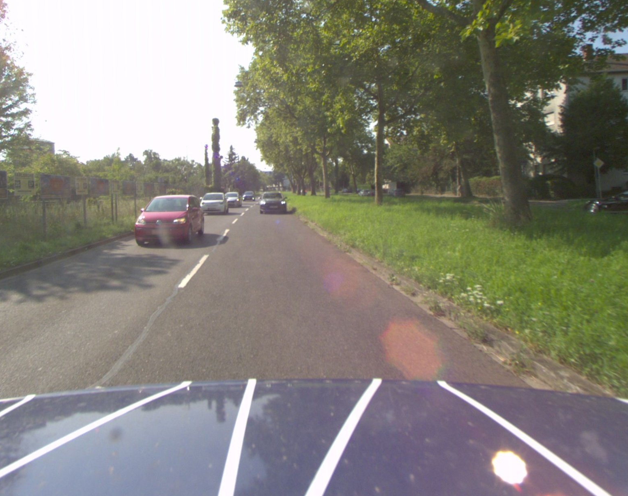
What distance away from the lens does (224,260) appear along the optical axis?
8.78 meters

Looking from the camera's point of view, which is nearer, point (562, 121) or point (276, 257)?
point (276, 257)

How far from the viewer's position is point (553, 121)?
4263cm

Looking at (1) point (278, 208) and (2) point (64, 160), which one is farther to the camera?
(2) point (64, 160)

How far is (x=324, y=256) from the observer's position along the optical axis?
31.0ft

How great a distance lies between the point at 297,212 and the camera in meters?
25.0

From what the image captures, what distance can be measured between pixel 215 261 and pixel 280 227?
8.04m

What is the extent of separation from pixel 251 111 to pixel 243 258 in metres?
27.8

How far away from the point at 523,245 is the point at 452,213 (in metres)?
7.27

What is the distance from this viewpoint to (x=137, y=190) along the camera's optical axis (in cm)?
1703

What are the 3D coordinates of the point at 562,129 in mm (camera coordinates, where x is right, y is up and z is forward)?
(24891, 12449, 41555)

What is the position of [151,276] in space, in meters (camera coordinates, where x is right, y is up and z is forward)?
(-3.31, -0.60, 7.11)

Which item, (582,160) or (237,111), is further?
(582,160)

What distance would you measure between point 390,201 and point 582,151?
75.8ft

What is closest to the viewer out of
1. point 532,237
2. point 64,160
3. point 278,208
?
point 532,237

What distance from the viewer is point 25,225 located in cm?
919

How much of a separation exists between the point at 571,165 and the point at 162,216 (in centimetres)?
3995

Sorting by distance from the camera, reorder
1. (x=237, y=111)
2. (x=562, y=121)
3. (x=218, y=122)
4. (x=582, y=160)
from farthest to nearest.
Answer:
(x=218, y=122), (x=562, y=121), (x=582, y=160), (x=237, y=111)

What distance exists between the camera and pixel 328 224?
14.1 meters

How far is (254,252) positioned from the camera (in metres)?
9.96

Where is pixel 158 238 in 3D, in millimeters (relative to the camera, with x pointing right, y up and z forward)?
(-4478, 240, 9999)

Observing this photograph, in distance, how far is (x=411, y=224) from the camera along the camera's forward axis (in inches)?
466

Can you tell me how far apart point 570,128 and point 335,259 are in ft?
128
